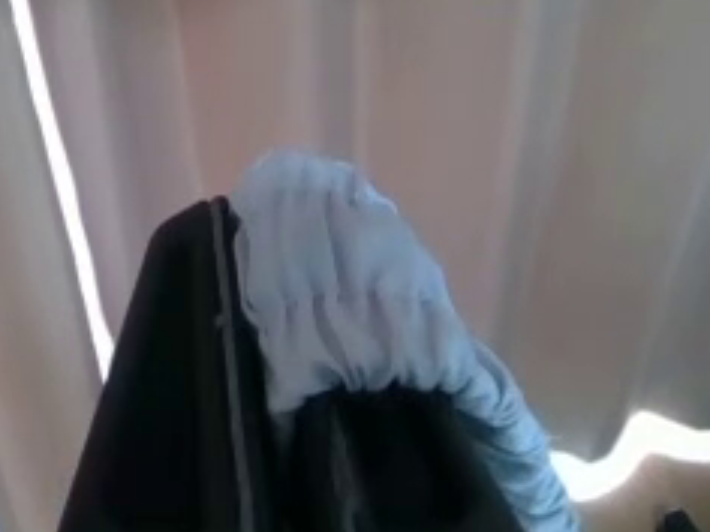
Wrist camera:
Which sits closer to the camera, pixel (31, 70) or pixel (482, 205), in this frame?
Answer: Pixel (31, 70)
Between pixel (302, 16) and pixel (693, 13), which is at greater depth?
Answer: Pixel (693, 13)
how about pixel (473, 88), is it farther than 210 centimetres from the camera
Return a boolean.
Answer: False
